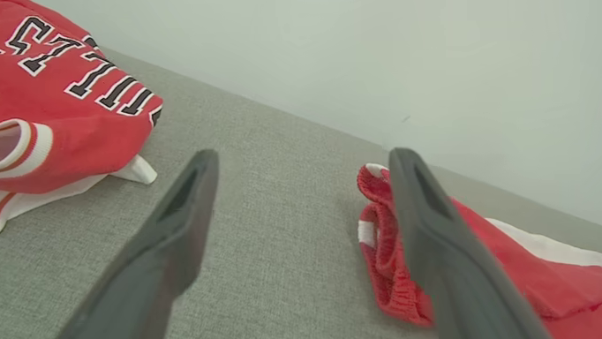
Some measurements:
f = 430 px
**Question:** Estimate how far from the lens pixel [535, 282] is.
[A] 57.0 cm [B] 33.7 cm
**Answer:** [B] 33.7 cm

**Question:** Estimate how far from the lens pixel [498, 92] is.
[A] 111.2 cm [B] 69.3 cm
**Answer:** [B] 69.3 cm

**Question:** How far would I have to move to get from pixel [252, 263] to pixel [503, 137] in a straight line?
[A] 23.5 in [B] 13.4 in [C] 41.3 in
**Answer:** [A] 23.5 in

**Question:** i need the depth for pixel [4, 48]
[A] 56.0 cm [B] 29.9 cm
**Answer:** [B] 29.9 cm

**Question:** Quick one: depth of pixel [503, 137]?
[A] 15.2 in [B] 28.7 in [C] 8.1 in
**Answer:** [B] 28.7 in

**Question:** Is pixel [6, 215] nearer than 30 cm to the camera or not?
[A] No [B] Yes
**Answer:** [B] Yes

